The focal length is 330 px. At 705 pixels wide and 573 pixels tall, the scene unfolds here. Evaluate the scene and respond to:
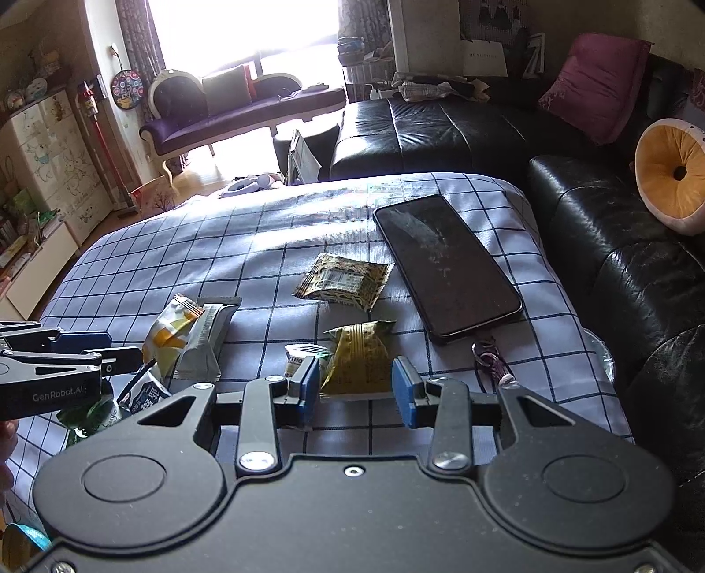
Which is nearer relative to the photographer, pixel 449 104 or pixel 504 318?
pixel 504 318

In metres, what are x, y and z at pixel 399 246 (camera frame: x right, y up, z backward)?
(0.038, 0.037, -0.284)

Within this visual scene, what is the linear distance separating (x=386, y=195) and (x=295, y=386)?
0.294m

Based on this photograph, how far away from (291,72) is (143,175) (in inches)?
59.77

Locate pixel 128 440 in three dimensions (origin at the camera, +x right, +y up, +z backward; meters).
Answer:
(-0.049, -0.033, -0.053)

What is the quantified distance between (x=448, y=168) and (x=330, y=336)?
101.2cm

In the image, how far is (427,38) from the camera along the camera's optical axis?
150.8cm

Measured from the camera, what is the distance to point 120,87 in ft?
5.627

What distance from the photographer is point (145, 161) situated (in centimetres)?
210.8

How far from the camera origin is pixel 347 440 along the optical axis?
187 millimetres

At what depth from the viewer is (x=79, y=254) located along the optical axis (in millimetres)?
1740

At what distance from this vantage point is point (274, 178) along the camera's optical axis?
86.1 cm

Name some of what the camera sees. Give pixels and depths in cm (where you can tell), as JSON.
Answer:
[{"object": "keyring", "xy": [489, 357]}, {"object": "black phone", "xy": [445, 265], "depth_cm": 26.0}, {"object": "yellow-green packet", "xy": [361, 357], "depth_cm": 20.0}, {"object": "yellow patterned packet", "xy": [344, 282], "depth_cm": 25.4}]

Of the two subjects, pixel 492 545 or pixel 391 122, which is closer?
pixel 492 545

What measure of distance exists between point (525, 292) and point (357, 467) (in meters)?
0.231

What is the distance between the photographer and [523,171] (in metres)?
1.032

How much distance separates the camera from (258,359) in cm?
23.7

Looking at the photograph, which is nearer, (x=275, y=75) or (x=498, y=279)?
(x=498, y=279)
